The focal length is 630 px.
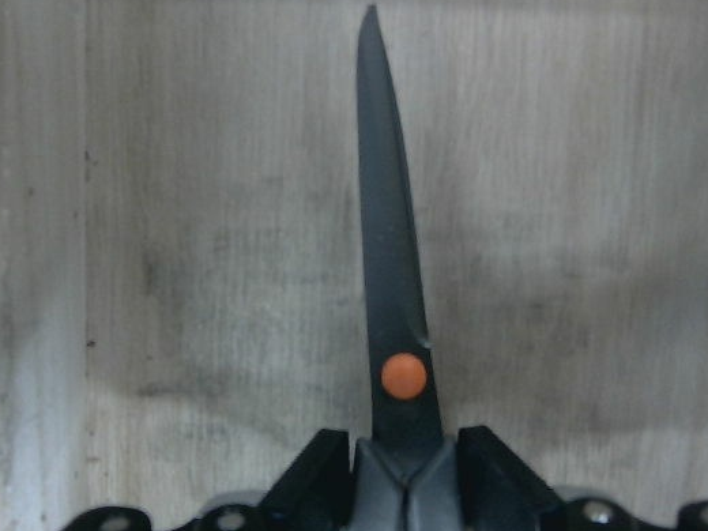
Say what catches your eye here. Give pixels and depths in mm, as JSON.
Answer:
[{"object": "scissors", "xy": [394, 304], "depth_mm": 145}]

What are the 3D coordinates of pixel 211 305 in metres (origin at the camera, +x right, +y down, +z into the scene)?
(-0.036, 0.010, 0.158)

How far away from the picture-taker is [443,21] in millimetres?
154

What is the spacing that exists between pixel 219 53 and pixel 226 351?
0.241ft

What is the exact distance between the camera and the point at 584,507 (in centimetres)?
10.2

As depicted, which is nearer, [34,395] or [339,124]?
[34,395]

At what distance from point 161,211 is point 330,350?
54mm

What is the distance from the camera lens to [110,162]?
155 mm

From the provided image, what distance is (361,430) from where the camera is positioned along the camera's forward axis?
6.34 inches

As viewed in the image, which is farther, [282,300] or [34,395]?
[282,300]

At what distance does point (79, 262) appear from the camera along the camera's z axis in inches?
6.05

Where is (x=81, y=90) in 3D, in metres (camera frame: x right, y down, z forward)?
(-0.065, -0.042, 0.150)

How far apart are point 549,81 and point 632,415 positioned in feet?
0.289

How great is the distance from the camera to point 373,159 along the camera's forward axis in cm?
14.7

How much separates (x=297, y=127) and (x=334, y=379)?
0.064 meters

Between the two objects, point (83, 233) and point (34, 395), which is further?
point (83, 233)

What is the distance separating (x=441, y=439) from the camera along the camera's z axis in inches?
5.67

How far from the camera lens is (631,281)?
0.160m
